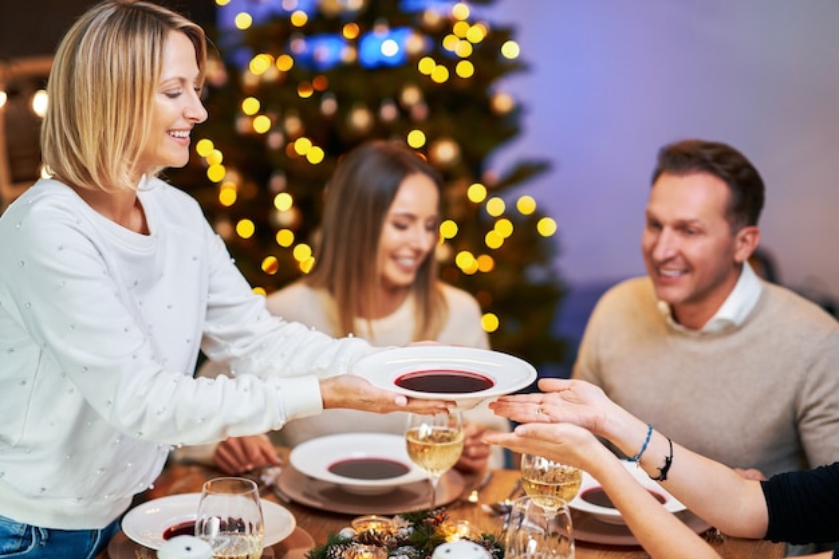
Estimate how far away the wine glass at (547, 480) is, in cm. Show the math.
Edges: (521, 480), (581, 480)
Real size ≈ 11.1 cm
Apparent size = 581 − 521 = 60 px
Focal length ≈ 1010 px
Depth = focal length × real size / apparent size = 1010 × 11.1 / 60 = 186.8 cm
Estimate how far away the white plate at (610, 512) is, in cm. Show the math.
Edges: (569, 503), (685, 508)
Real size ≈ 23.5 cm
Apparent size = √((685 − 569)² + (508 − 503)²) = 116 px
Depth = focal length × real size / apparent size = 1010 × 23.5 / 116 = 204.6 cm
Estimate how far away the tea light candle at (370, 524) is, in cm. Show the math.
Edges: (351, 523), (395, 524)
Real size ≈ 7.8 cm
Apparent size = √((395 − 351)² + (524 − 523)²) = 44 px
Depth = focal length × real size / apparent size = 1010 × 7.8 / 44 = 179.0 cm
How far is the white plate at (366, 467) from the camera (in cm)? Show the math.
Edges: (291, 466), (412, 461)
Real size ≈ 26.9 cm
Apparent size = √((412 − 291)² + (466 − 461)²) = 121 px
Depth = focal length × real size / apparent size = 1010 × 26.9 / 121 = 224.5 cm
